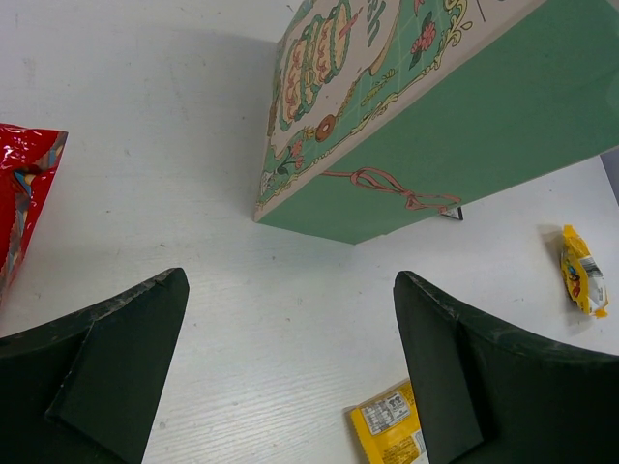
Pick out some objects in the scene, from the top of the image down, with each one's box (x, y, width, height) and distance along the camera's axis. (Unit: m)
1. green decorated box: [255, 0, 364, 244], 0.193 m
2. red snack bag: [0, 124, 68, 176], 0.234 m
3. yellow snack packet: [561, 225, 47, 93], 0.501 m
4. yellow snack packet: [350, 381, 76, 83], 0.332 m

